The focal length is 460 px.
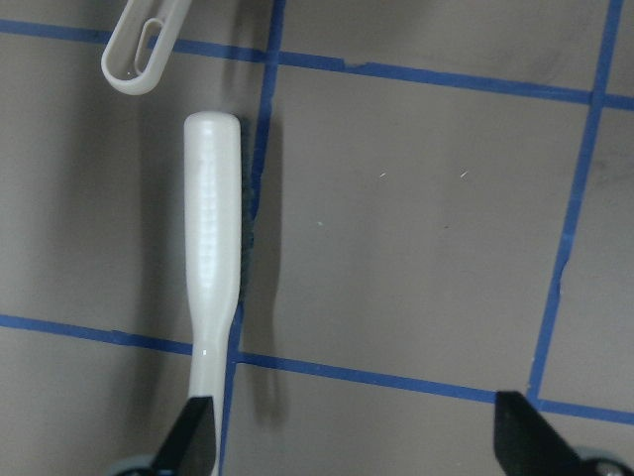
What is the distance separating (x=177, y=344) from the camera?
381mm

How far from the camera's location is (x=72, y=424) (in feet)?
1.295

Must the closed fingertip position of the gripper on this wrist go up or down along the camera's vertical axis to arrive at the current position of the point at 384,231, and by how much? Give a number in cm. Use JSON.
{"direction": "up", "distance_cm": 6.4}

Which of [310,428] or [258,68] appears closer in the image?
[258,68]

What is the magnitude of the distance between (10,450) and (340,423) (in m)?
0.292

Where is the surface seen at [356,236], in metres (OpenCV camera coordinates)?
(0.030, -0.003, 0.362)

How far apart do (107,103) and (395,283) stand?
0.267 metres

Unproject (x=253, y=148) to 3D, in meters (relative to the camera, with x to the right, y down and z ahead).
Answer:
(-0.051, -0.071, 0.357)

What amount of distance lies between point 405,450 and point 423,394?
0.051m

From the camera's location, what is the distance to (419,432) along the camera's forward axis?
0.378 metres

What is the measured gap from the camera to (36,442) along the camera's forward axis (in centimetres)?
39.9

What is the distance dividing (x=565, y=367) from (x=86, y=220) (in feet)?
1.317

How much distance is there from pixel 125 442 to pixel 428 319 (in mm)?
278

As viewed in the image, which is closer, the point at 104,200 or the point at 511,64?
the point at 511,64

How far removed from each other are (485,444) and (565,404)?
7.1 cm

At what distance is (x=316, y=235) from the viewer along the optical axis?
0.363m

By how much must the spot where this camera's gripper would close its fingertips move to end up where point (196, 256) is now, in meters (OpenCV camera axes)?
(-0.094, -0.047, 0.149)

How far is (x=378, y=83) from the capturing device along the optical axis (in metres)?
0.347

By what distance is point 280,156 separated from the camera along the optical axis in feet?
1.173

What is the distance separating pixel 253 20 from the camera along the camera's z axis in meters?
0.347

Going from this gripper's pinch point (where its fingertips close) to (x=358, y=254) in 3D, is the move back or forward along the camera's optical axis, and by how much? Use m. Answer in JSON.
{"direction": "forward", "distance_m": 0.203}

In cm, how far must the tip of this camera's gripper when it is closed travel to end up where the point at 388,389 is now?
22.8

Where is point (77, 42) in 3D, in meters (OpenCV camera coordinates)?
(-0.187, -0.154, 0.357)

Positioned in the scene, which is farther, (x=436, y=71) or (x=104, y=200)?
(x=104, y=200)

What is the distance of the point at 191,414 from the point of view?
0.133 metres
